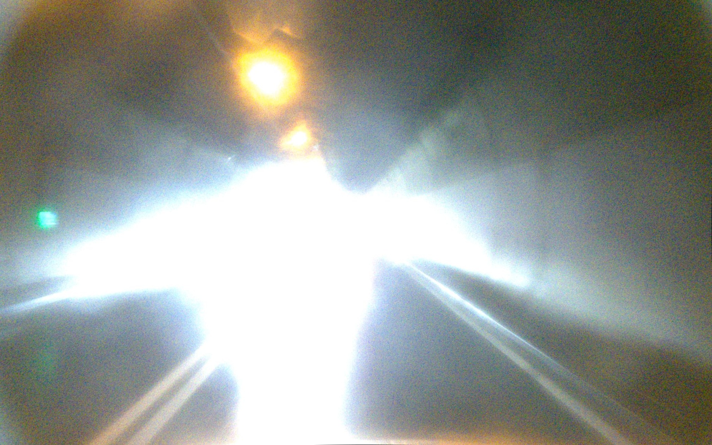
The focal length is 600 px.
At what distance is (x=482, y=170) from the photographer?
15.9m

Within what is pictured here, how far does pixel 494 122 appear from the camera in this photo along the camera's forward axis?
46.8 feet

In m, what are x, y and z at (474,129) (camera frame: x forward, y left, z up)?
(15.79, -2.96, 2.25)

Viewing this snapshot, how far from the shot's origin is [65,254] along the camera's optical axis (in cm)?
1437

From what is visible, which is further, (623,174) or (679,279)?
(623,174)

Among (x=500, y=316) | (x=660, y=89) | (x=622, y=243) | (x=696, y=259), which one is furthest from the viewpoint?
(x=500, y=316)

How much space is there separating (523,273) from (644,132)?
493 cm

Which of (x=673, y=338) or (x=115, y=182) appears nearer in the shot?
(x=673, y=338)

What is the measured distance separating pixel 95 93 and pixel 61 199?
2.59 metres

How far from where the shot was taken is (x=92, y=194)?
626 inches

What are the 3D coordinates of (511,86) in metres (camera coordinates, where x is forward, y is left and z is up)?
(12.06, -3.01, 2.53)

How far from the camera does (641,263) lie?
7339 mm

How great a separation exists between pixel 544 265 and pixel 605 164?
2.80 m

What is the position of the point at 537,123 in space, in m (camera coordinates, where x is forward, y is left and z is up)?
(11.31, -3.32, 1.72)

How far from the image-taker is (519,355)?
682 centimetres

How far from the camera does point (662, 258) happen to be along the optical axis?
687 centimetres

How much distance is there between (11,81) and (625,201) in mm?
10974

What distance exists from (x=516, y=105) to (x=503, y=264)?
3.41 metres

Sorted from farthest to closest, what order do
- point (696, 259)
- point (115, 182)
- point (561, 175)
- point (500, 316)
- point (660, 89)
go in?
point (115, 182) → point (561, 175) → point (500, 316) → point (660, 89) → point (696, 259)

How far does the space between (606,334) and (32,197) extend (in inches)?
461

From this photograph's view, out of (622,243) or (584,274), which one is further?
(584,274)

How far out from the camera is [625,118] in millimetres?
7763

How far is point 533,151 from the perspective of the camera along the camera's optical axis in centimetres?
1148
